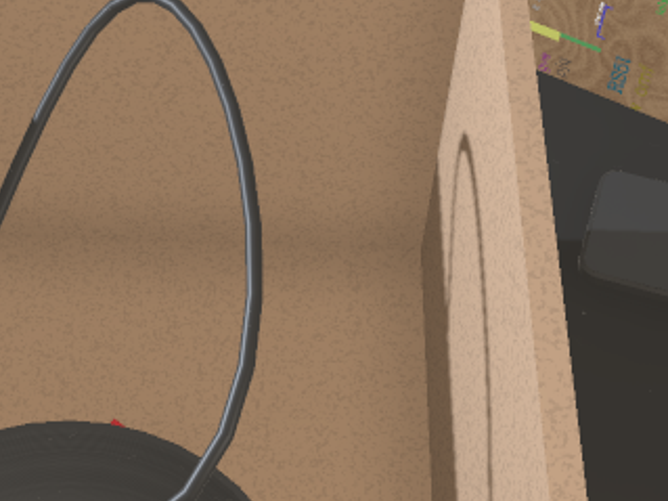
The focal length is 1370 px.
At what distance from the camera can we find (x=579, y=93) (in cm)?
75.0

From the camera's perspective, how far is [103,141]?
2.007ft

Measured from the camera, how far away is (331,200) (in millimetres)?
644

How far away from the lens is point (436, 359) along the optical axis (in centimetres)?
59.3

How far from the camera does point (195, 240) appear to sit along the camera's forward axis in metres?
0.667

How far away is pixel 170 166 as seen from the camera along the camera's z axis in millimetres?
625

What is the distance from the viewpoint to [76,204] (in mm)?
646
